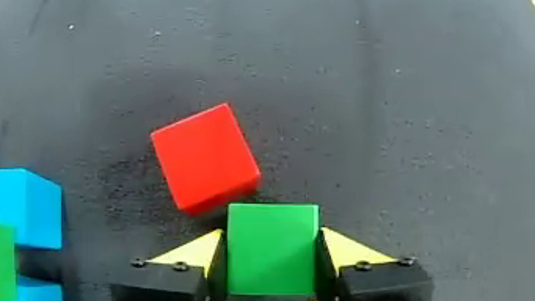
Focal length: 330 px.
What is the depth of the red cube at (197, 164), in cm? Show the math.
Physical size ≈ 3.1 cm
Edges: (165, 178), (246, 144)
Apparent size = √((246 - 165)² + (178 - 144)²) = 88 px
Distance = focal length × physical size / apparent size = 330 × 3.1 / 88 = 11.6 cm
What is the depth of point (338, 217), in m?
0.13
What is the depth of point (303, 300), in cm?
11.8
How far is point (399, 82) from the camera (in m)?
0.17
